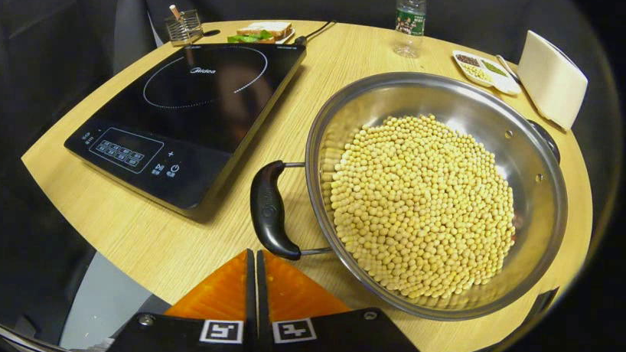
Query: Depth of the worktop at (156, 242) from the viewer? No need to be exact. Answer in a sentence.
Result: Seen from the camera, the worktop at (156, 242) lies at a depth of 20 cm.
Query: Which of the point at (191, 138) and the point at (352, 41) is at the front, depth-wise? Answer in a sentence.
Result: Weighing the point at (191, 138) against the point at (352, 41) for camera distance, the nearer is the point at (191, 138).
Query: Estimate the camera's range to the cooktop at (193, 120). No need to be exact. Answer in a sentence.
Result: The cooktop at (193, 120) lies at roughly 24 cm from the camera.
Query: Which is closest to the camera between the point at (365, 252) and the point at (368, 170)? Answer in a sentence.
Result: The point at (365, 252) and the point at (368, 170) differ in depth, and the closer of them is the point at (365, 252).
Query: What's the depth to the pot at (435, 193)? No need to be exact. Answer in a sentence.
Result: The image puts the pot at (435, 193) at a depth of 23 cm.
Query: Depth-wise, the point at (313, 291) or the point at (313, 262): which comes first? Answer in a sentence.
Result: Of the point at (313, 262) and the point at (313, 291), the one nearer the lens is the point at (313, 291).
Query: distance camera the point at (73, 303)
No need to be exact. Answer in a sentence.
Result: In camera coordinates, the point at (73, 303) has a depth of 51 cm.
